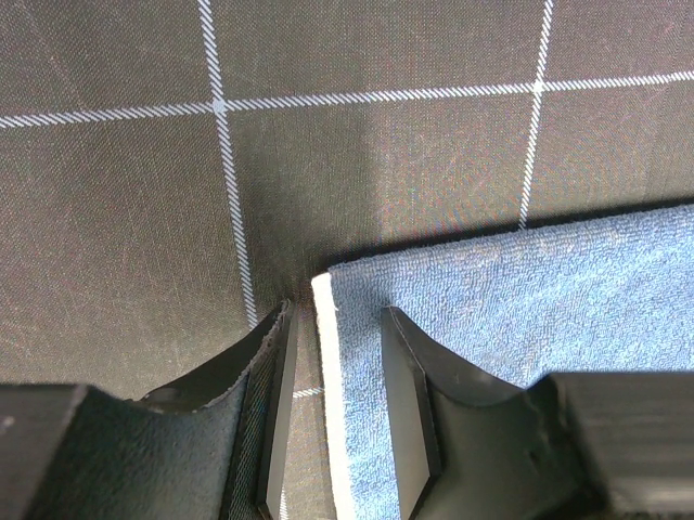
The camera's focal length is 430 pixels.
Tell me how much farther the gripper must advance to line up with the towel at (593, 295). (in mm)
~17mm
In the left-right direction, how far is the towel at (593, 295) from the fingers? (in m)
0.103m right
